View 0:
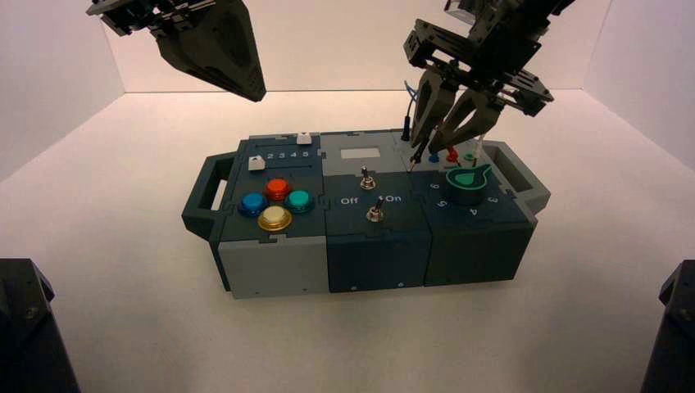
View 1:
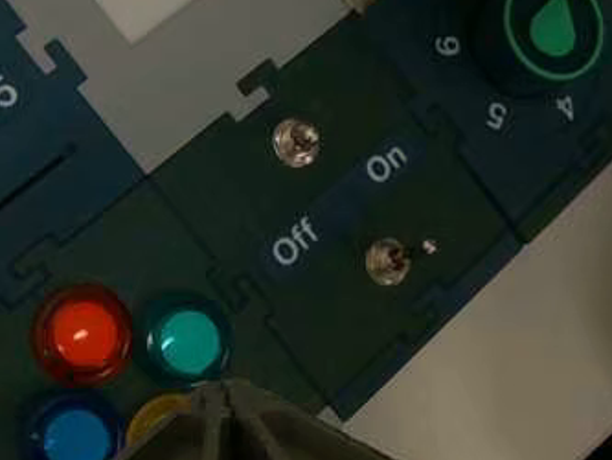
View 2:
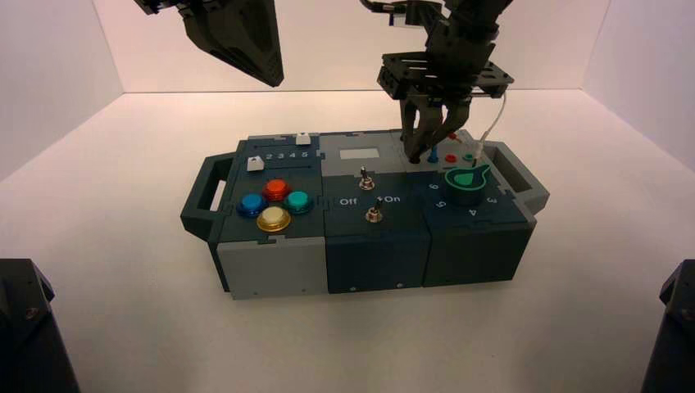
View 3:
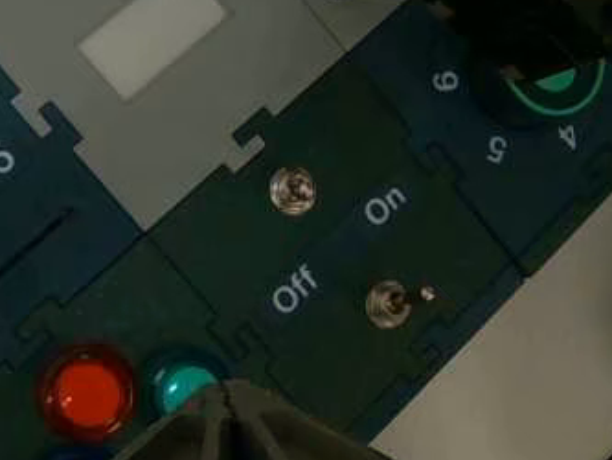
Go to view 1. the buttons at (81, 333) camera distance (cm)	23.5
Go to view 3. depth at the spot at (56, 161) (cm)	25.1
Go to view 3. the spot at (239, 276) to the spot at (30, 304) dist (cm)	7.1
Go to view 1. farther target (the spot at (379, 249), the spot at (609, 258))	spot at (609, 258)
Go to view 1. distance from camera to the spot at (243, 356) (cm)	26.4
